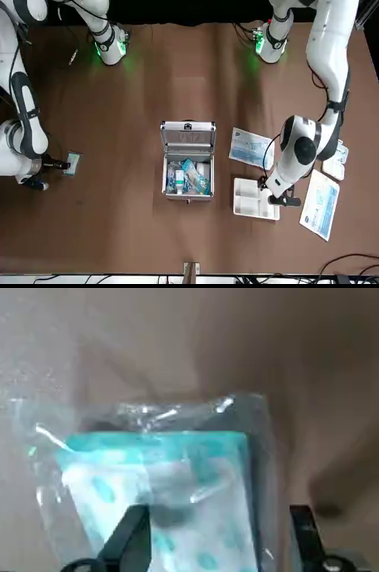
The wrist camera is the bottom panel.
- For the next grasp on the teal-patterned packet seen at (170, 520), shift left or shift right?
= left
